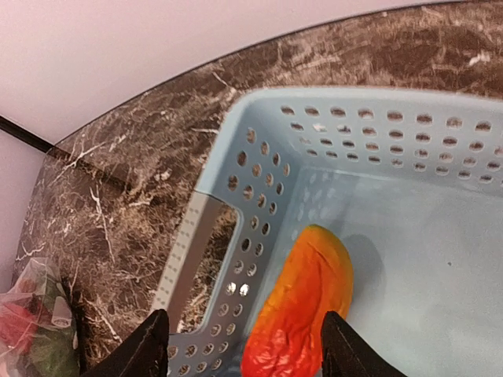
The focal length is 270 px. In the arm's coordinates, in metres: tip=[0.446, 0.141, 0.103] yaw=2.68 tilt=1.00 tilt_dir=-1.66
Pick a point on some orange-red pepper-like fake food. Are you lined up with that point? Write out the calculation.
Orange-red pepper-like fake food: pixel (313, 287)
Where the gripper would land if lowered vertically: (287, 320)
Offset right in the picture ≈ 0.013 m
Offset up in the picture ≈ 0.018 m
Picture right, in the arm's axes = (cos(yaw), sin(yaw)) = (cos(2.68), sin(2.68)) = (-0.895, 0.445)
Picture up, in the arm's axes = (-sin(yaw), cos(yaw)) = (-0.445, -0.895)
Move = offset right * picture right + offset up * picture up = 0.013 * (-0.895, 0.445) + 0.018 * (-0.445, -0.895) = (-0.020, -0.010) m
New position = tip + move = (0.446, 0.141) + (-0.020, -0.010) = (0.426, 0.131) m
Length of the move = sqrt((-0.020)^2 + (-0.010)^2) = 0.022 m
Lined up (within 0.02 m)? 0.022 >= 0.02, so no
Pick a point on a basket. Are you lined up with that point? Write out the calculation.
Basket: pixel (390, 168)
Where the gripper would land if lowered vertically: (287, 320)
Offset right in the picture ≈ 0.068 m
Offset up in the picture ≈ 0.086 m
Picture right, in the arm's axes = (cos(yaw), sin(yaw)) = (cos(2.68), sin(2.68)) = (-0.895, 0.445)
Picture up, in the arm's axes = (-sin(yaw), cos(yaw)) = (-0.445, -0.895)
Move = offset right * picture right + offset up * picture up = 0.068 * (-0.895, 0.445) + 0.086 * (-0.445, -0.895) = (-0.099, -0.047) m
New position = tip + move = (0.446, 0.141) + (-0.099, -0.047) = (0.347, 0.094) m
Length of the move = sqrt((-0.099)^2 + (-0.047)^2) = 0.110 m
Lined up (within 0.02 m)? 0.110 >= 0.02, so no
